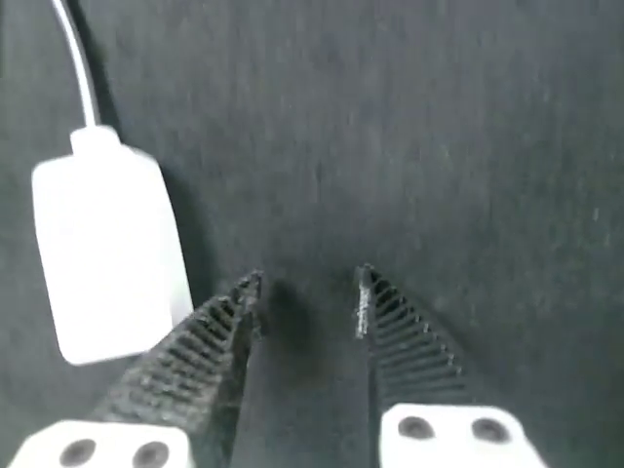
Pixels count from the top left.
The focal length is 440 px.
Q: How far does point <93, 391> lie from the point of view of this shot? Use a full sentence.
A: Looking through the camera, point <93, 391> is about 13.4 centimetres away.
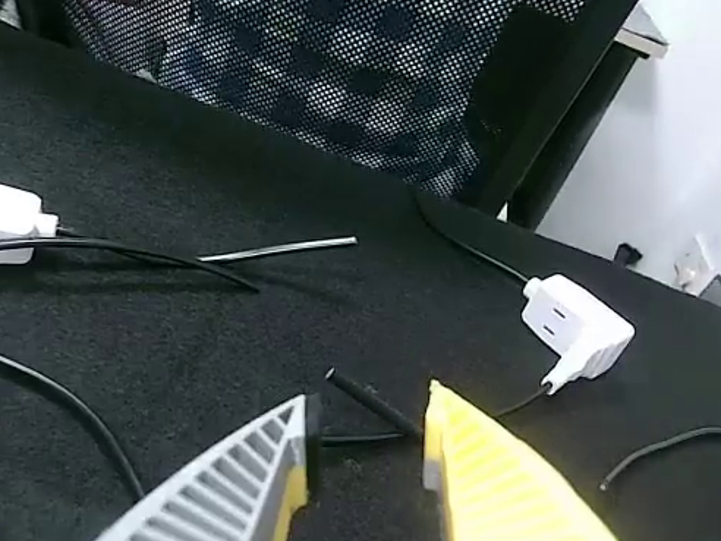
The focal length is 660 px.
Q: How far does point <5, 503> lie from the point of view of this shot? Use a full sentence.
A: Looking through the camera, point <5, 503> is about 18.2 centimetres away.
